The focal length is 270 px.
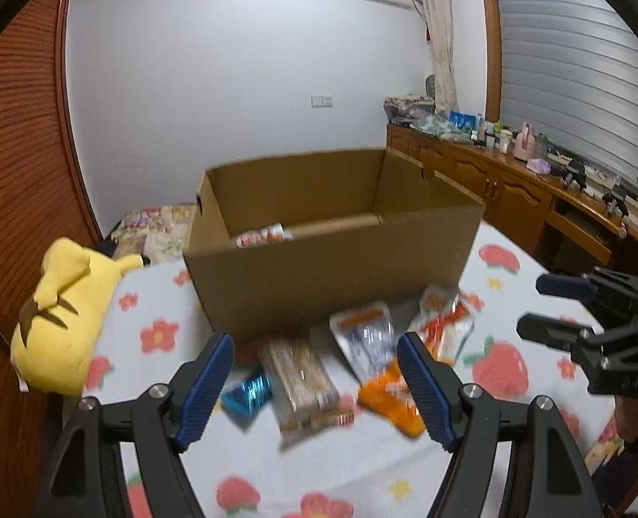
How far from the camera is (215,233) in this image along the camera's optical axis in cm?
33.3

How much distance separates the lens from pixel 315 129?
1.954m

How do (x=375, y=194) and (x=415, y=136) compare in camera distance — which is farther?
(x=415, y=136)

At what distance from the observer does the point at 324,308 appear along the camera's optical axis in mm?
267

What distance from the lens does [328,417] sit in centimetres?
19.4

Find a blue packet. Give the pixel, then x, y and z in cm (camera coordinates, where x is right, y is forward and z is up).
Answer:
(247, 395), at (-6.0, 20.3, -11.5)

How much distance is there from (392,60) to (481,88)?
2.578ft

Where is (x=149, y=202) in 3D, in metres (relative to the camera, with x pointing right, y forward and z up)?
(-1.327, 1.808, 0.451)

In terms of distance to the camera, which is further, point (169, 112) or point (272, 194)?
point (169, 112)

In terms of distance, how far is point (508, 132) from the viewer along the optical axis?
1256 mm

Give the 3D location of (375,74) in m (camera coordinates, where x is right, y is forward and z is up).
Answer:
(0.459, 1.805, 1.506)

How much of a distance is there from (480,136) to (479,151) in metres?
0.284

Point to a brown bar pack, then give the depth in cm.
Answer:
(300, 381), 20.5 cm

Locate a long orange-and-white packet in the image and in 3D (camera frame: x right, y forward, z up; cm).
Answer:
(389,395), at (6.0, 20.4, -11.5)

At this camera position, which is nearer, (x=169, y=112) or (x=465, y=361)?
(x=465, y=361)

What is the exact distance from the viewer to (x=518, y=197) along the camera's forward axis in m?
1.094

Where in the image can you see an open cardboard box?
(331, 271)

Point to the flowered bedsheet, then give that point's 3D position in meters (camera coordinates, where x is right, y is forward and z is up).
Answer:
[319,479], at (0.001, 0.158, -0.169)

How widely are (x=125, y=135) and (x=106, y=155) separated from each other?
219 mm

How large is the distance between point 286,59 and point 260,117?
1.593ft

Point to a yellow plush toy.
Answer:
[61, 316]

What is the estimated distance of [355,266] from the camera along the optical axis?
9.58 inches

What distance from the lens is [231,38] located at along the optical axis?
134.8cm
